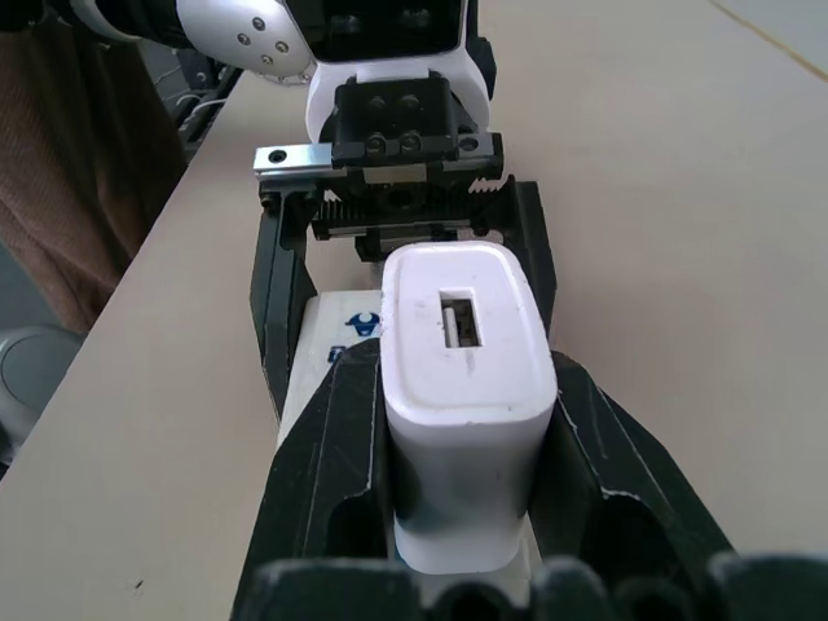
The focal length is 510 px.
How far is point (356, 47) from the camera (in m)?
0.151
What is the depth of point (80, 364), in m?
0.190
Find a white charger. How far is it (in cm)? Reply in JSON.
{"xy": [470, 384], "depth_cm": 6.9}
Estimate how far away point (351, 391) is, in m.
0.075
